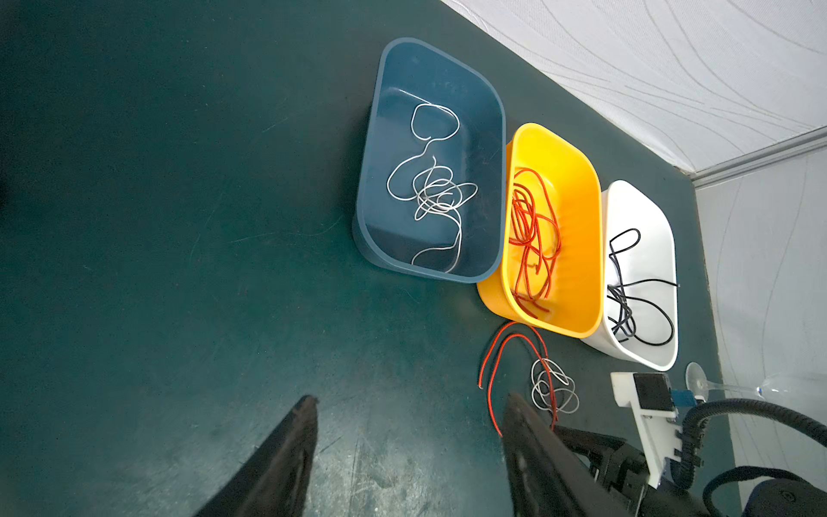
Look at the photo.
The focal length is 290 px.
Before approaching the blue bin at (420, 74), how far must I move horizontally and vertically to be lined up (centimetres)?

Right: 1.3 cm / up: 10.8 cm

fingertips—the glossy yellow bin at (541, 151) distance (centimetres)?

~40.6 cm

How far must the end effector move forward until its tips are level with the blue bin at (420, 74) (centimetres)?

~33.6 cm

